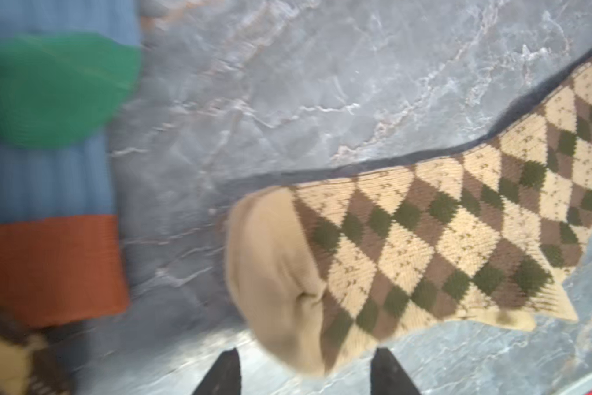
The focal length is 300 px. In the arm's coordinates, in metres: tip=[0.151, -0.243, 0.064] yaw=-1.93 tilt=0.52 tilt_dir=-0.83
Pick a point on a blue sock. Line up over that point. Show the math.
Blue sock: at (33, 132)
Spot straight below the gripper: (277, 318)
Gap right in the image ~ -0.093 m
Gap up in the image ~ 0.074 m
Image right, in the arm's axes = (cos(yaw), sin(yaw)) = (cos(-1.93), sin(-1.93)) = (-0.352, -0.936)
Image up, in the arm's axes = (-sin(yaw), cos(yaw)) = (0.936, -0.352)
Move = gap right * image right + gap up * image up = -0.093 * (-0.352, -0.936) + 0.074 * (0.936, -0.352) = (0.102, 0.061) m
Target = tip + move = (0.151, -0.243) + (0.102, 0.061) = (0.253, -0.182) m
Length of the move = sqrt(0.102**2 + 0.061**2) = 0.119 m
Lined up to begin with (within 0.02 m)? 0.119 >= 0.02, so no
